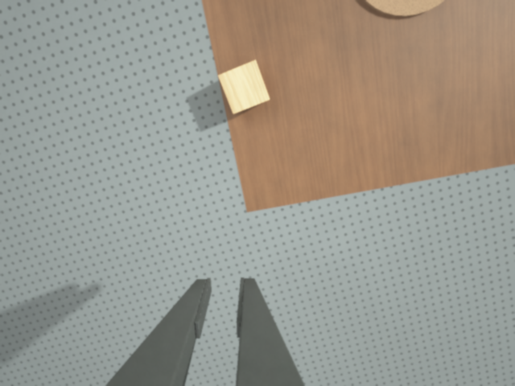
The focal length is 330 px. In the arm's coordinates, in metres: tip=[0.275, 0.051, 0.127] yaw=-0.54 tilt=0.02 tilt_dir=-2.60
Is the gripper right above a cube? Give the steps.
Cube: pixel (244, 87)
Going straight down, the gripper lands at: (241, 201)
Offset right in the image ~ 0.007 m
Offset up in the image ~ 0.097 m
Image right, in the arm's axes = (cos(yaw), sin(yaw)) = (cos(-0.54), sin(-0.54)) = (0.858, -0.514)
Image up, in the arm's axes = (-sin(yaw), cos(yaw)) = (0.514, 0.858)
Move = offset right * image right + offset up * image up = 0.007 * (0.858, -0.514) + 0.097 * (0.514, 0.858) = (0.056, 0.080) m
Target = tip + move = (0.275, 0.051) + (0.056, 0.080) = (0.331, 0.131) m
Length of the move = sqrt(0.056**2 + 0.080**2) = 0.098 m
Lined up (within 0.02 m)? 0.098 >= 0.02, so no
